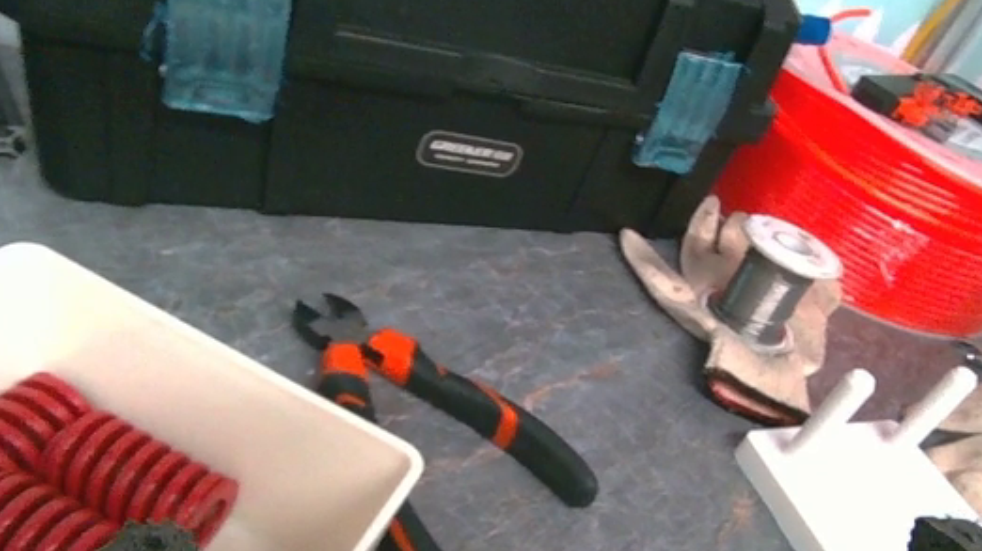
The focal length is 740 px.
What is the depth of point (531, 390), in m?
0.366
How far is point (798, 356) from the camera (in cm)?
44.8
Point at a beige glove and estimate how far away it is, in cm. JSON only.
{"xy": [757, 384], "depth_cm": 41.1}
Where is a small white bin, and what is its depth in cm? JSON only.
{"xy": [326, 478], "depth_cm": 23.0}
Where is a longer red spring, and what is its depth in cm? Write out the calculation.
Location: (104, 461)
Opposite edges: (57, 436), (218, 526)
Span in the image = √((218 - 57)² + (526 - 436)²) = 184 px
Real span ≈ 5.5 cm
Depth = focal length × real span / span in the image = 740 × 5.5 / 184 = 22.1 cm
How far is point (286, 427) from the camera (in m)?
0.226
